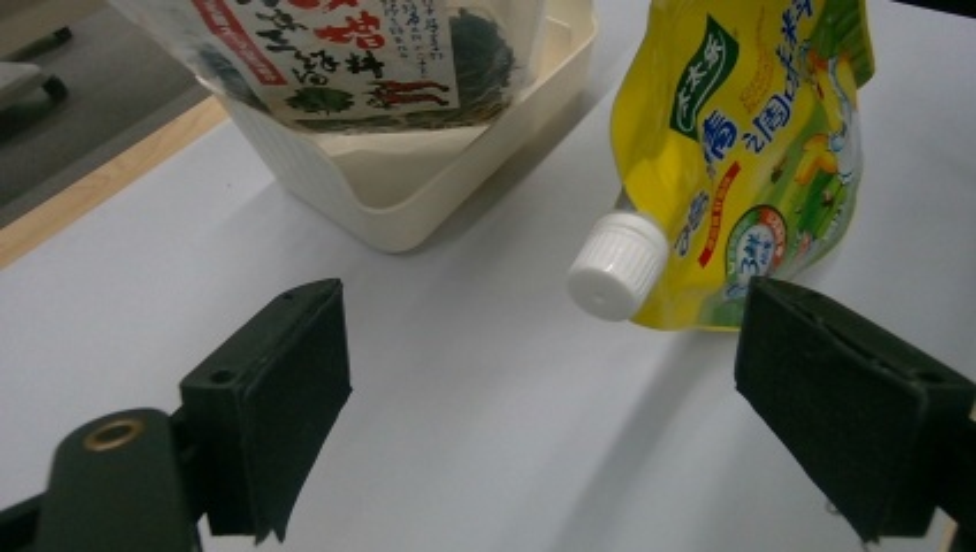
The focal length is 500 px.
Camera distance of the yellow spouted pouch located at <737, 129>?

About 16.4cm.

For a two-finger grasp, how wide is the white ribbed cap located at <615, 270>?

About 1.9cm.

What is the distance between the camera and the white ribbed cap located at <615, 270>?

About 11.9cm.

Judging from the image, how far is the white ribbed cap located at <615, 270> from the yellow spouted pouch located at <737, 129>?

About 8.3cm.

